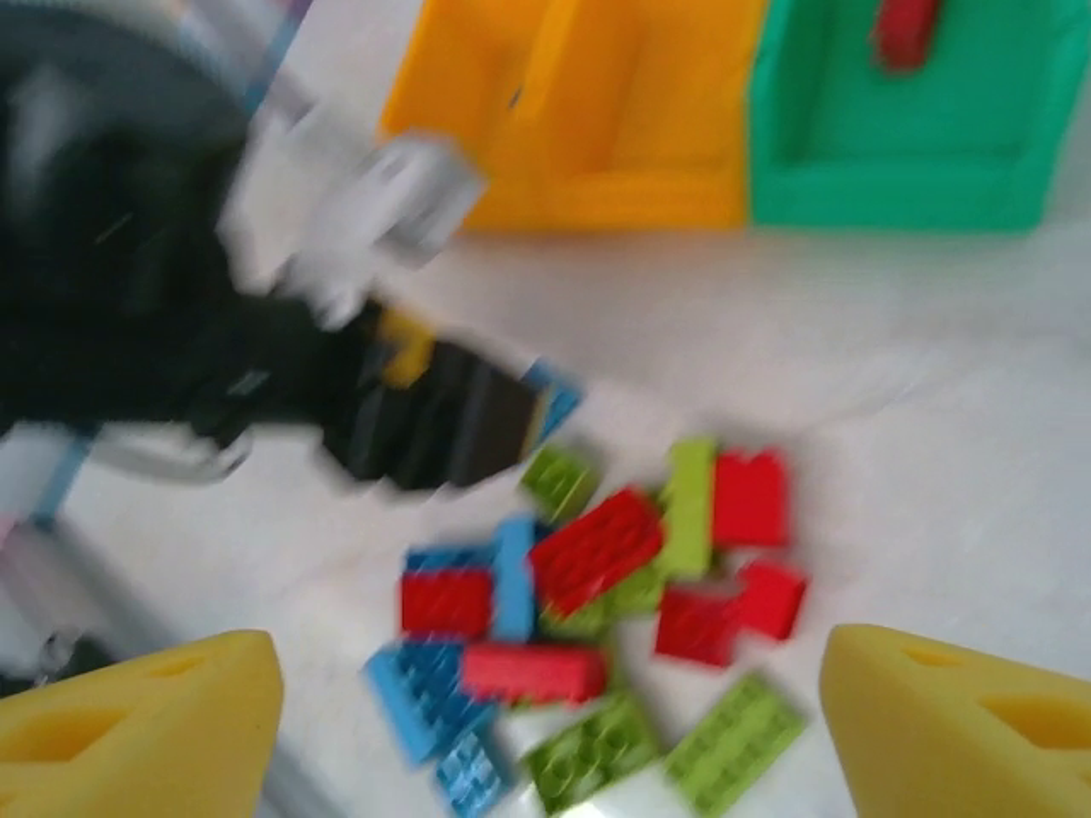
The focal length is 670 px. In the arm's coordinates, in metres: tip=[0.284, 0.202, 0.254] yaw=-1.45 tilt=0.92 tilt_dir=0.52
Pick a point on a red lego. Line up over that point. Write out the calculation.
Red lego: pixel (585, 558)
Where the gripper would land: (803, 663)
Gap right in the picture ~ -0.088 m
Gap up in the picture ~ 0.049 m
Picture right, in the arm's axes = (cos(yaw), sin(yaw)) = (cos(-1.45), sin(-1.45)) = (0.121, -0.993)
Picture up, in the arm's axes = (-sin(yaw), cos(yaw)) = (0.993, 0.121)
Move = gap right * picture right + gap up * picture up = -0.088 * (0.121, -0.993) + 0.049 * (0.993, 0.121) = (0.038, 0.093) m
Target = tip + move = (0.284, 0.202) + (0.038, 0.093) = (0.322, 0.295) m
Length of the move = sqrt(0.038**2 + 0.093**2) = 0.100 m
Lined up before the move (within 0.02 m)? 0.100 >= 0.02, so no
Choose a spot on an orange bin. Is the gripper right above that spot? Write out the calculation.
Orange bin: pixel (597, 109)
Where the gripper would land: (803, 663)
Gap right in the picture ~ -0.069 m
Gap up in the picture ~ 0.319 m
Picture right, in the arm's axes = (cos(yaw), sin(yaw)) = (cos(-1.45), sin(-1.45)) = (0.121, -0.993)
Picture up, in the arm's axes = (-sin(yaw), cos(yaw)) = (0.993, 0.121)
Move = gap right * picture right + gap up * picture up = -0.069 * (0.121, -0.993) + 0.319 * (0.993, 0.121) = (0.308, 0.107) m
Target = tip + move = (0.284, 0.202) + (0.308, 0.107) = (0.592, 0.309) m
Length of the move = sqrt(0.308**2 + 0.107**2) = 0.326 m
Lined up (within 0.02 m)? 0.326 >= 0.02, so no
